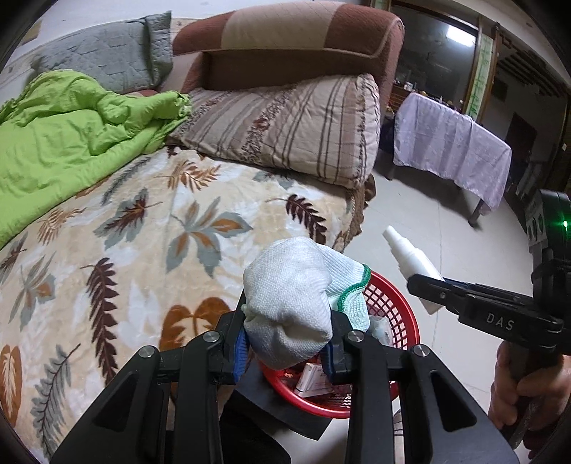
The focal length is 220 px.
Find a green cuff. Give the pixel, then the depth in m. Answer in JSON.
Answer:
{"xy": [355, 292], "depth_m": 0.126}

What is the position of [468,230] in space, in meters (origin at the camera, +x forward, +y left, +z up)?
(1.275, -1.444, 0.055)

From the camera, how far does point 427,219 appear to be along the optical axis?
127.5 cm

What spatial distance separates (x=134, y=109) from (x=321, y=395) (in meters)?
0.788

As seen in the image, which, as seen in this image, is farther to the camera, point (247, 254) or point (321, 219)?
point (321, 219)

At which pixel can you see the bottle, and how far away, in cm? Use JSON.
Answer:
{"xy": [414, 260], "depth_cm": 17.9}

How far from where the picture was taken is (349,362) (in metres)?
0.068

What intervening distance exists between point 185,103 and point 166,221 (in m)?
0.473

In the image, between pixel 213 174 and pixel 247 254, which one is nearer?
pixel 247 254

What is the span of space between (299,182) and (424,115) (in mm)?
1424

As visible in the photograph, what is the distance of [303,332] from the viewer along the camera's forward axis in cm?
7.4

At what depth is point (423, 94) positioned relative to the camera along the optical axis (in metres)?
1.831

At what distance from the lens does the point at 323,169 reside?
431mm

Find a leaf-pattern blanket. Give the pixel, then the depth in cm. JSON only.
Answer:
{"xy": [142, 232], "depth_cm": 30.6}

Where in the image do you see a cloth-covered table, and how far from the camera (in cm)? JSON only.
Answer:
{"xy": [449, 150], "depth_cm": 119.4}

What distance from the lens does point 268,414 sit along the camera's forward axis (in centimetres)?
27.9

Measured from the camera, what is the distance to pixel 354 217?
543 millimetres

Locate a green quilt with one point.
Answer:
[64,135]

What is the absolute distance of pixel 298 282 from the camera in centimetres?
8.5

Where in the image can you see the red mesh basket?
(392,306)

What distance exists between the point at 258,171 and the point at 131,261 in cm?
32.6

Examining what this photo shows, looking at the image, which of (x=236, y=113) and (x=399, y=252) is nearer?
(x=399, y=252)

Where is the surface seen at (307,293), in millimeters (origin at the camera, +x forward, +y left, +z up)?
(81, -9, -21)
